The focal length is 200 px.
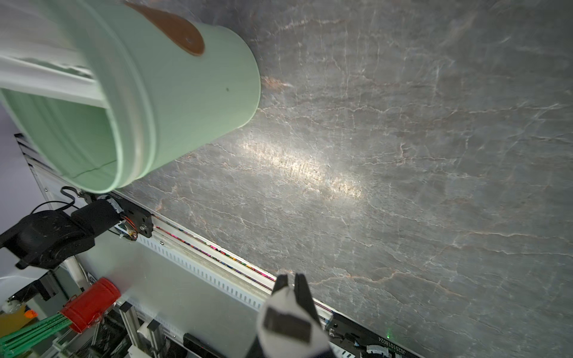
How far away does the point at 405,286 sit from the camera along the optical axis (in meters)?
0.272

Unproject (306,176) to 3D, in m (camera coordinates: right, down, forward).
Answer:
(0.024, 0.003, 0.255)

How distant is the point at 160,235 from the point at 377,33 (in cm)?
50.8

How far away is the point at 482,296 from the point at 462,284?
25 millimetres

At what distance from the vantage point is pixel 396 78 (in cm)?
18.2

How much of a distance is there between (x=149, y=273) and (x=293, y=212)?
505 millimetres

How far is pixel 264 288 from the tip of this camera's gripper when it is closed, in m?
0.336

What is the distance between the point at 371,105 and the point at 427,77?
4.7cm

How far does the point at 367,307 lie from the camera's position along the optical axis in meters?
0.313

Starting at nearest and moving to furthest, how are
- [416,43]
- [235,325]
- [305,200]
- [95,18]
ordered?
[95,18]
[416,43]
[305,200]
[235,325]

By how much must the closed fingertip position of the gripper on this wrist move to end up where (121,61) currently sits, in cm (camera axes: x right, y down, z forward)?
(-8.4, -10.3, 0.6)

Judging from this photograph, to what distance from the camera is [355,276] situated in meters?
0.295

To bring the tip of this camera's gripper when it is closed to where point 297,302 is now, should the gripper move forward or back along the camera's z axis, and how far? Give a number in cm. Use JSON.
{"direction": "back", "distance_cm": 2.0}

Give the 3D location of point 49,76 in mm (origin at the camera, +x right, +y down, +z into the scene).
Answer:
(-109, -41, 91)

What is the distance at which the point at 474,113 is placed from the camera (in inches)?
6.82

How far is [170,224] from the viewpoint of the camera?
0.417m

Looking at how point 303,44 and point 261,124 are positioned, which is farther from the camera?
point 261,124

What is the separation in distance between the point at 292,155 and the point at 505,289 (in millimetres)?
282

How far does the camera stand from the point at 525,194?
0.605ft

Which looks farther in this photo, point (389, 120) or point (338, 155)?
point (338, 155)

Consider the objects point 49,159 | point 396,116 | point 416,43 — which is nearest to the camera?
point 49,159

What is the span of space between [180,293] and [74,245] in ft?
0.855

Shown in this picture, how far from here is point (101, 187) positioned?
13.9cm

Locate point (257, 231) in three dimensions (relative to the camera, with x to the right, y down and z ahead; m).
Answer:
(-0.050, 0.088, 0.328)

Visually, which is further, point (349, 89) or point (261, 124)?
point (261, 124)

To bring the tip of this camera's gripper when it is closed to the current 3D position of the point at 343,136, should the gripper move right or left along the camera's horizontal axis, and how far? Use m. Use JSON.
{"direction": "right", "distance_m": 0.060}

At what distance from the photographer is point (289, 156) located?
0.251 metres
